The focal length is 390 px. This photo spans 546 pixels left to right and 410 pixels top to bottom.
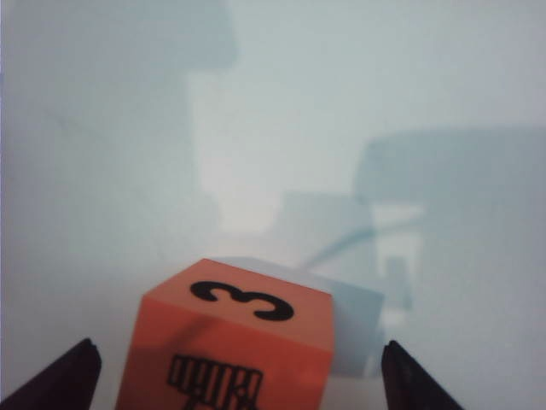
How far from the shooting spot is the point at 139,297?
0.15m

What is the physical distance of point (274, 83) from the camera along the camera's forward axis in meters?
0.14

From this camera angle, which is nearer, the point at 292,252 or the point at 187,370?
the point at 187,370

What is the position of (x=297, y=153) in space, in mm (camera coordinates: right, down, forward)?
(7, -18, 141)

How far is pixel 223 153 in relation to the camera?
0.14 metres

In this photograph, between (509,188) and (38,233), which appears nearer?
(509,188)

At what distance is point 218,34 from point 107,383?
0.463ft

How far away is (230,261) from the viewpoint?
0.479 feet

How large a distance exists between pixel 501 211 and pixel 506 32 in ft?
0.20

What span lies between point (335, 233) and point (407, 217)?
2.6 centimetres

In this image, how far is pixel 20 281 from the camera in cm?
15.7

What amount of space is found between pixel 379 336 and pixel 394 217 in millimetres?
44

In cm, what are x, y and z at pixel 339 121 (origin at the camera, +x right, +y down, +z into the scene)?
(2.2, -2.9, 13.8)

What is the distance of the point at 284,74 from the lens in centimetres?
14.0

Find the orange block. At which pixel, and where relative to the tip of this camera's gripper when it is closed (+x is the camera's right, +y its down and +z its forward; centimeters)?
(231, 342), offset (-0.2, -0.3, 0.0)

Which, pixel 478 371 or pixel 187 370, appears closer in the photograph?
pixel 187 370

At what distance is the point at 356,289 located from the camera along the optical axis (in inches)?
5.54

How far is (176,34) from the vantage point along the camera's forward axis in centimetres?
14.4
